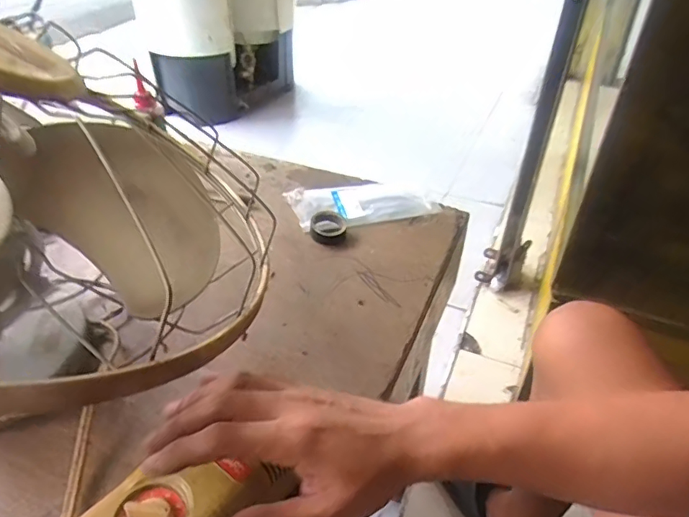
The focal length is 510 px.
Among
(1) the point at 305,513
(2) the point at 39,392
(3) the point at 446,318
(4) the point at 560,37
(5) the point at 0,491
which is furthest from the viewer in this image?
(3) the point at 446,318

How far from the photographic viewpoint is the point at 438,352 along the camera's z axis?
137.2cm

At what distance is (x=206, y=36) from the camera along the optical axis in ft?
7.273

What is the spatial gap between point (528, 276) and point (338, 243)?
846 mm

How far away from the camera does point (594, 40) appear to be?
2426 mm

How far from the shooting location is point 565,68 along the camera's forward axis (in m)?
0.979

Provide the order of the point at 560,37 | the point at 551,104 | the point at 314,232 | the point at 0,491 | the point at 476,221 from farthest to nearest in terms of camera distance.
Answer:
the point at 476,221 → the point at 551,104 → the point at 560,37 → the point at 314,232 → the point at 0,491

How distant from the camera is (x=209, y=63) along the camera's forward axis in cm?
230.2

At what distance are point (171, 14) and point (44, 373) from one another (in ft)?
6.842

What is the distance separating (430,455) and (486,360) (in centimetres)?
83.7

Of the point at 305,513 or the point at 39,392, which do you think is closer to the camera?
the point at 39,392

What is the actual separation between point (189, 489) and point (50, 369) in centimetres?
19.6

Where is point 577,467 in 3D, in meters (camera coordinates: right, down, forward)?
(0.156, 0.140, 0.340)

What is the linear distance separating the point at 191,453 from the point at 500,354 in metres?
0.948

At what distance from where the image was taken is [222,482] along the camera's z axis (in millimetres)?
317

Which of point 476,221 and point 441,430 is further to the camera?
point 476,221

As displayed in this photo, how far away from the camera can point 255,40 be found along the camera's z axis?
8.427 feet

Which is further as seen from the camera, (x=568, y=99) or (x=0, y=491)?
(x=568, y=99)

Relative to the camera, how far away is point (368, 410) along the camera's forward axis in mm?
335

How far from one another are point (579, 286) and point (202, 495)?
2.032 ft

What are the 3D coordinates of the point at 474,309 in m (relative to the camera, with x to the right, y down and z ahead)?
(0.313, 0.124, 1.218)

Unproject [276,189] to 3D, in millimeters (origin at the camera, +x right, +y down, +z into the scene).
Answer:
(-94, -97, 706)

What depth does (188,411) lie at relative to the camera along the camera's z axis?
31.1 cm
